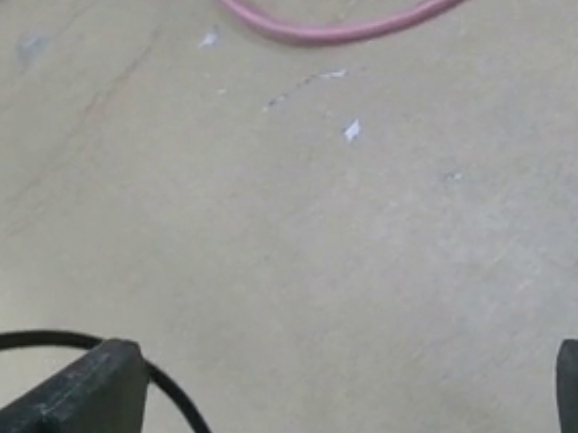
Between pixel (118, 257) and pixel (231, 271), what's the distance?
1: 46 mm
2: 22 mm
1: 46 mm
Between pixel (233, 30) and pixel (86, 374), what's the distance?
1: 66 mm
2: 118 mm
3: 210 mm
3: 210 mm
Between pixel (489, 197) and pixel (421, 97), what's the distance?
1: 22 mm
2: 40 mm
3: 7 mm
4: 12 mm
2: 40 mm
Looking at this photo, is pixel (489, 197) or pixel (118, 257) farther from where the picture was taken?
1: pixel (489, 197)
2: pixel (118, 257)
2: pixel (118, 257)
Does pixel (86, 374) appear closer to the camera than pixel (231, 271) in this picture?
1: Yes
2: No
1: Yes
Checking: how far is pixel (421, 97) from my camera right now?
1: 272 mm
2: 132 mm
1: 272 mm
